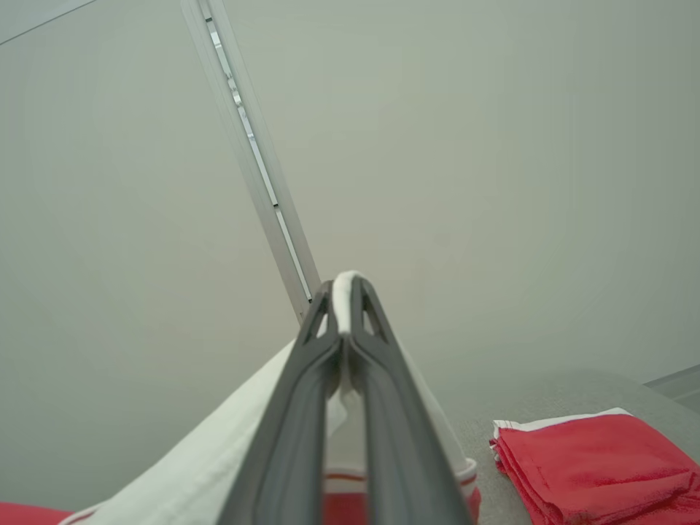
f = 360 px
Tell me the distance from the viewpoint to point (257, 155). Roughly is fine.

75cm or so.

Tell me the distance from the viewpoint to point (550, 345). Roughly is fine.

About 83cm.

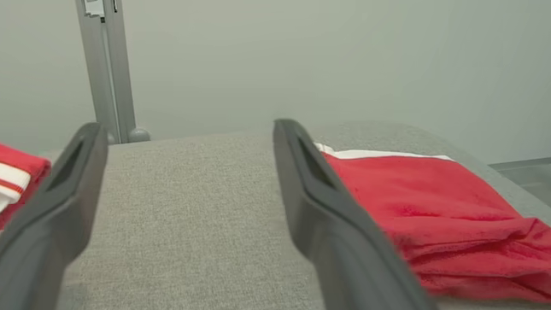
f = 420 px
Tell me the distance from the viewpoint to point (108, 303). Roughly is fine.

27cm or so.

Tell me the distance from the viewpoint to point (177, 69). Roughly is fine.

About 75cm.

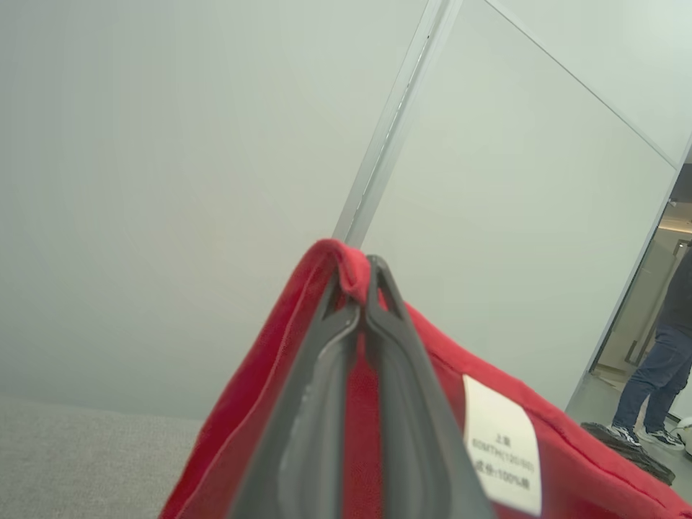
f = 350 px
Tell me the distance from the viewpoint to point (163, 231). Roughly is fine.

63cm or so.

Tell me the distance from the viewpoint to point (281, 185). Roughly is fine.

About 69cm.

